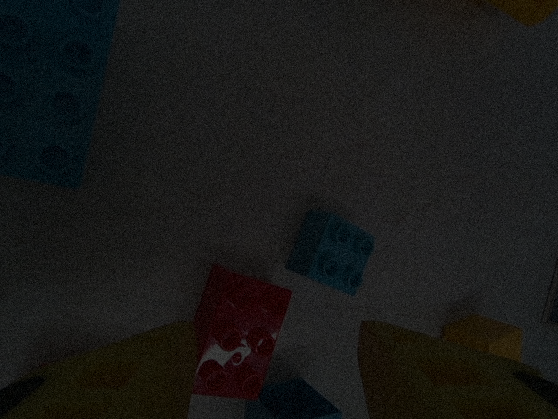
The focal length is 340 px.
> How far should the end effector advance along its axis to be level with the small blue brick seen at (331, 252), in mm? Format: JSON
{"result_mm": 65}
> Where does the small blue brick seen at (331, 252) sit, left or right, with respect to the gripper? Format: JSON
{"result": "right"}
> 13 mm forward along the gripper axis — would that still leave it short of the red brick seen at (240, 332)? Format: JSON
{"result": true}
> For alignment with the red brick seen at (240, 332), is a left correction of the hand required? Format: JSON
{"result": true}
